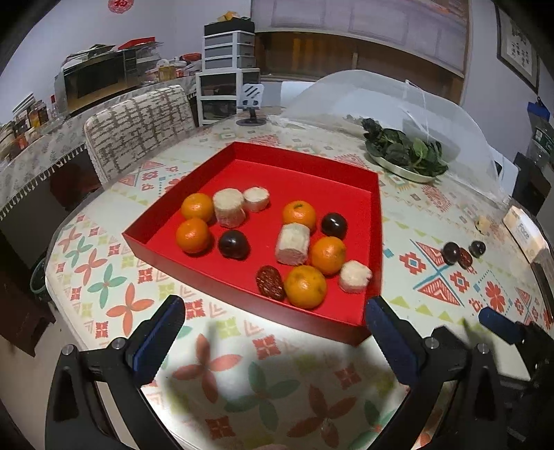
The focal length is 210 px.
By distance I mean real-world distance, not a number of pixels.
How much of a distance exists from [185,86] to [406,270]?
167.1cm

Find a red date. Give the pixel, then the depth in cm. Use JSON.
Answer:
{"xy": [270, 282], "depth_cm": 16.3}

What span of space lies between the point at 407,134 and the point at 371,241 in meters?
0.420

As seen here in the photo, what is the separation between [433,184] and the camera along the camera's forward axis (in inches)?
14.01

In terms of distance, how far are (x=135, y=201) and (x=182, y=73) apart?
1504 mm

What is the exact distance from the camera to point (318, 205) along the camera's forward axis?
0.266m

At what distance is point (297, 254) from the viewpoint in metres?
0.182

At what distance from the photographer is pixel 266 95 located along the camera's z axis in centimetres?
140.3

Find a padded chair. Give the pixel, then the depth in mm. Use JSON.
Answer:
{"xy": [139, 128], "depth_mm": 477}

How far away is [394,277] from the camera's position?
19.4cm

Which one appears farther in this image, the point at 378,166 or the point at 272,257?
the point at 378,166

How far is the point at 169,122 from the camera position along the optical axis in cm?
57.5

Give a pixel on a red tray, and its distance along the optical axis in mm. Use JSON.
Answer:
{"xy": [312, 163], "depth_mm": 304}

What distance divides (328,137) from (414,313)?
435mm

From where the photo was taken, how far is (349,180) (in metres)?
0.299

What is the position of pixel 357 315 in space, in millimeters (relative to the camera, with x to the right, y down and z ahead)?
(70, 68, 162)

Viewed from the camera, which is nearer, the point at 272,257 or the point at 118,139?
the point at 272,257

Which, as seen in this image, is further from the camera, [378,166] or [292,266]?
[378,166]

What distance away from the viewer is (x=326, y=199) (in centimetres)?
27.5

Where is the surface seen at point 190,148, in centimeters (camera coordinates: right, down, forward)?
(-17.6, -18.0, 39.4)
